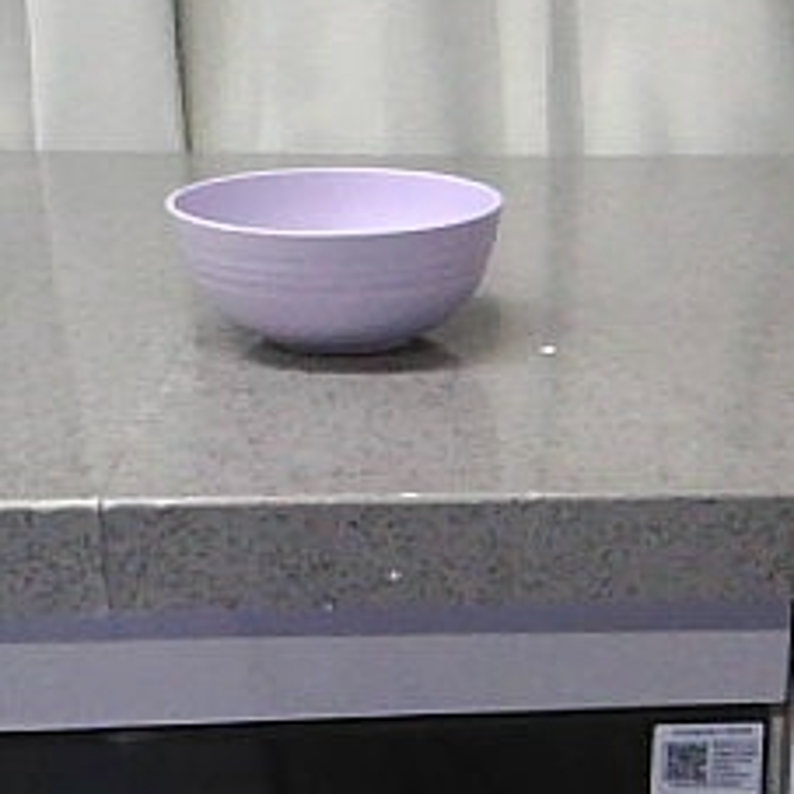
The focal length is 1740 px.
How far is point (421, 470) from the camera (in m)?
0.58
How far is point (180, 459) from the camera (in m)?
0.58
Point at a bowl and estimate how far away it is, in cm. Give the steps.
Pixel: (327, 260)
Edges: (187, 260), (487, 260)
Size in the image = 487 - 187 = 300 px
Actual size ≈ 11.6 cm
Depth = focal length · actual size / size in the image = 1740 · 11.6 / 300 = 67.3 cm
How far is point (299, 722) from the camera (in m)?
0.60
